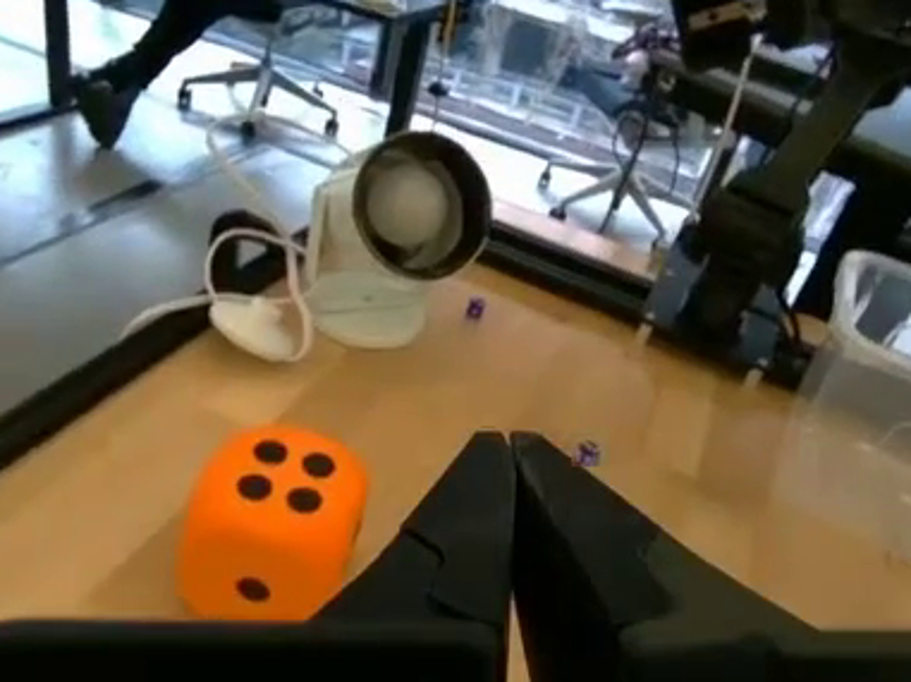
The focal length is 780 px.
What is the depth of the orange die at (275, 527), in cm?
37.4
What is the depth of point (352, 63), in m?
3.683
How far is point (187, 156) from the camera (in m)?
3.073
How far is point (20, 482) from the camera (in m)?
0.443
